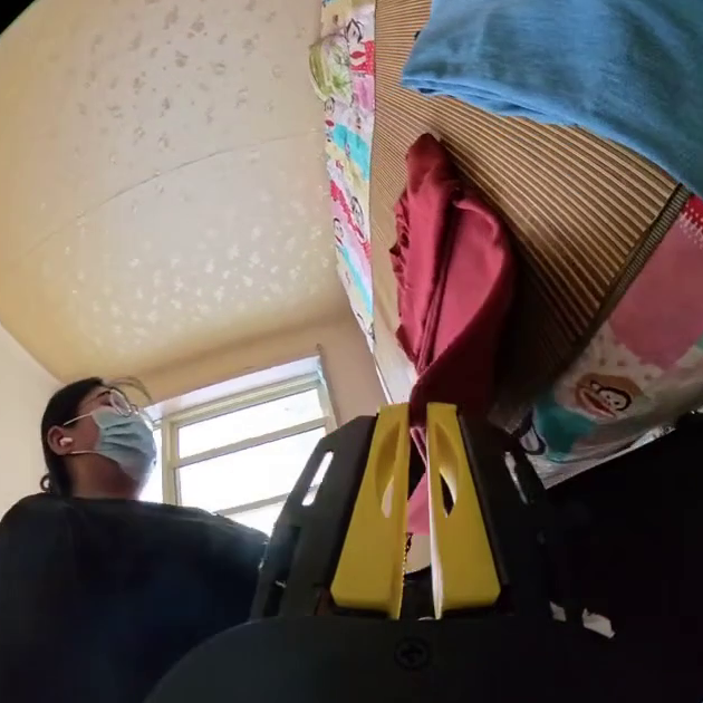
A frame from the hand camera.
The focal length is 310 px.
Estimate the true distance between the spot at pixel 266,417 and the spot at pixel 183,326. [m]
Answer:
Roughly 0.999 meters
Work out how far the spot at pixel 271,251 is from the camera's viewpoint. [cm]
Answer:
Roughly 209.8 centimeters
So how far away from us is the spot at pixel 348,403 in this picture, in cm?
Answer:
Roughly 222.4 centimeters
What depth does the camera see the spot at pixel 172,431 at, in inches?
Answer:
Roughly 99.8 inches
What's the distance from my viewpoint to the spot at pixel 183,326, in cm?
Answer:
Roughly 237.2 centimeters
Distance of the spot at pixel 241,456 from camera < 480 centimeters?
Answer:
Yes
